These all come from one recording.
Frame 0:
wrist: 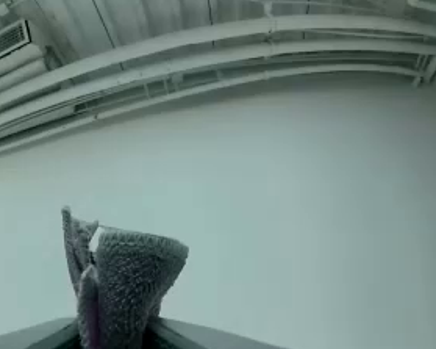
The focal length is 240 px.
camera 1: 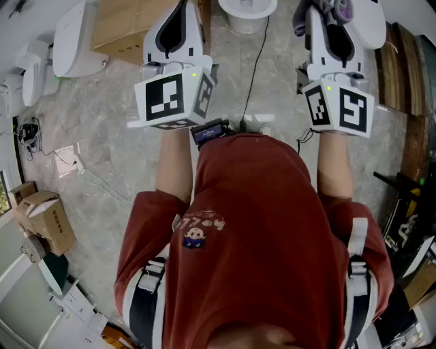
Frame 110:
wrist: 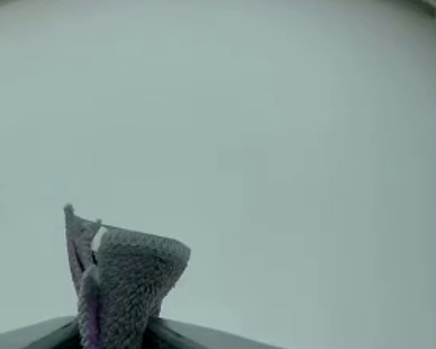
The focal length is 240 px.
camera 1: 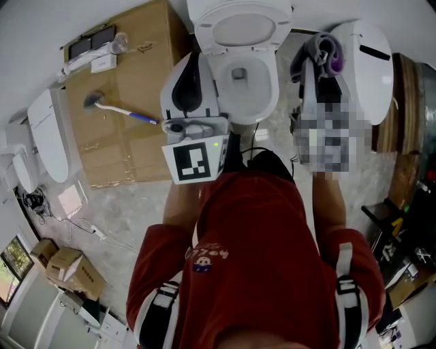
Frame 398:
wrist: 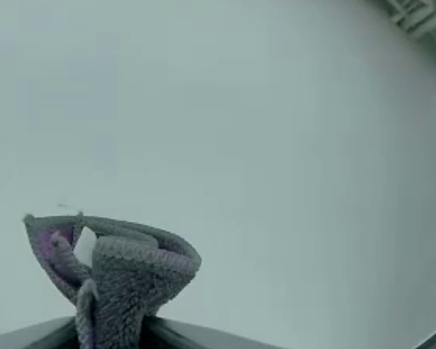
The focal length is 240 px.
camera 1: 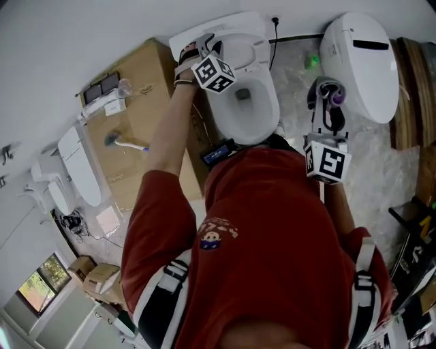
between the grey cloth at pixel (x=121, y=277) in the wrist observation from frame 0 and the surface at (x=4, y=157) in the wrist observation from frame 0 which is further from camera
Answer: The surface at (x=4, y=157) in the wrist observation from frame 0.
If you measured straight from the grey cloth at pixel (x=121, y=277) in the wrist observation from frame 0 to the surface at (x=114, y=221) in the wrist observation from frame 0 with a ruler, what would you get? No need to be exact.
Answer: Approximately 1.3 meters.
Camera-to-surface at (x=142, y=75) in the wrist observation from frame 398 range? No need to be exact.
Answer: Approximately 0.6 meters.
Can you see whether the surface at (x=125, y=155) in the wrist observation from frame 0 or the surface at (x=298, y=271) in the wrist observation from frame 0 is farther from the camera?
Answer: The surface at (x=125, y=155) in the wrist observation from frame 0.
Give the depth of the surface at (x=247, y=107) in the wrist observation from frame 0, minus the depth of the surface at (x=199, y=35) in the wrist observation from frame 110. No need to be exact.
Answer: 0.9 meters.
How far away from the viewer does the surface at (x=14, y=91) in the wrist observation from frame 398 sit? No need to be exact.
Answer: Approximately 0.5 meters.
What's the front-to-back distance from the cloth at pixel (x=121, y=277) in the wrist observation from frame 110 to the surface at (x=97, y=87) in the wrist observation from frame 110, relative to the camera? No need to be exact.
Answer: Approximately 0.6 meters.
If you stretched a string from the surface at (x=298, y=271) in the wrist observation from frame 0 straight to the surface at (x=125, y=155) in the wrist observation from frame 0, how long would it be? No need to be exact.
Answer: Approximately 1.2 meters.
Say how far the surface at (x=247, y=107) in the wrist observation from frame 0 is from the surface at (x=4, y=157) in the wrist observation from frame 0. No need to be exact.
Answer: Approximately 2.1 meters.
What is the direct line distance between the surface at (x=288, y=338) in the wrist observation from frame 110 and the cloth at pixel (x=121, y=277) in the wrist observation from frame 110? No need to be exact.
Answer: Approximately 0.6 meters.
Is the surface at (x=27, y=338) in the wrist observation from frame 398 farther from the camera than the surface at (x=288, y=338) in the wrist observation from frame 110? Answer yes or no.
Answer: No.
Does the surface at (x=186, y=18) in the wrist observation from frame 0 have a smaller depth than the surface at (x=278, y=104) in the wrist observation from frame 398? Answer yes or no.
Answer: No.
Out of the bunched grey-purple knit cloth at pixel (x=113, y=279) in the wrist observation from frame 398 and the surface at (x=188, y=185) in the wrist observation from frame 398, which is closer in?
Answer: The bunched grey-purple knit cloth at pixel (x=113, y=279) in the wrist observation from frame 398.
